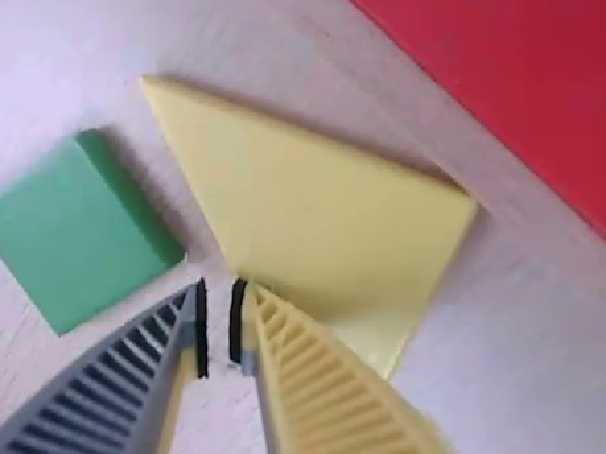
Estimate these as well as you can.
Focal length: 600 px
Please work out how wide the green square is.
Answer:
36 millimeters.
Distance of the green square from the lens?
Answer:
129 millimeters.
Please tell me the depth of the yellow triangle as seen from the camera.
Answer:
122 millimeters.
